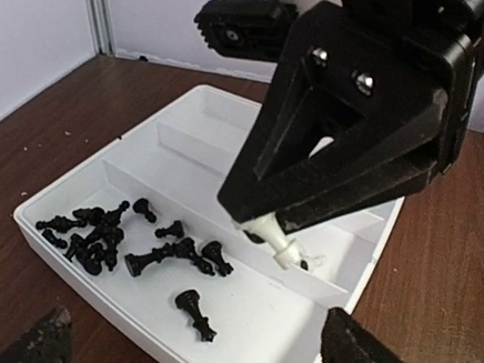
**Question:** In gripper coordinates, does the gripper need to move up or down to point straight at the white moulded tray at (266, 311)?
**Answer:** down

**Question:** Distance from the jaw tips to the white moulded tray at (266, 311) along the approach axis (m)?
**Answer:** ~0.115m

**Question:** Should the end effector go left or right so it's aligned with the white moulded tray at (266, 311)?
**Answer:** right

